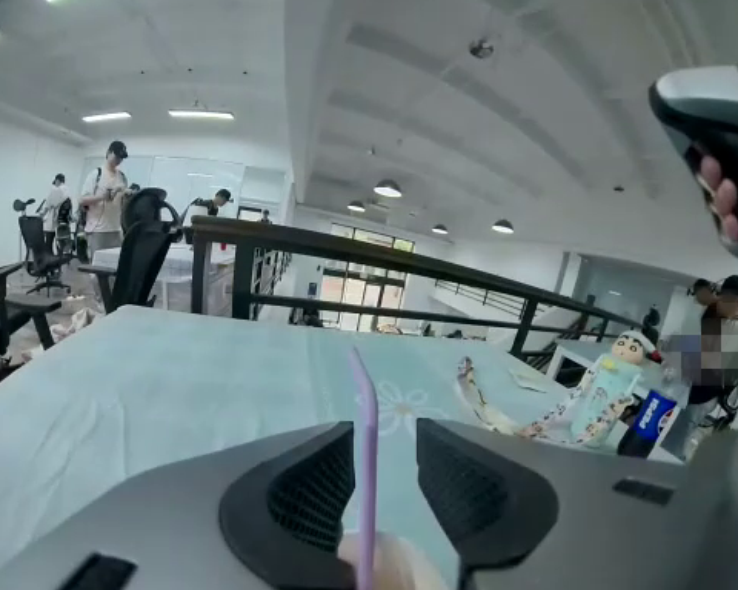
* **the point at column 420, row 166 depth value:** 547.7 centimetres.
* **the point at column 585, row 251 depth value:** 390.9 centimetres.
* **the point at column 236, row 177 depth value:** 427.6 centimetres.
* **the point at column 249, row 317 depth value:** 77.3 centimetres.
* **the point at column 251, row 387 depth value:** 33.6 centimetres.
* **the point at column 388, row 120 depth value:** 384.2 centimetres.
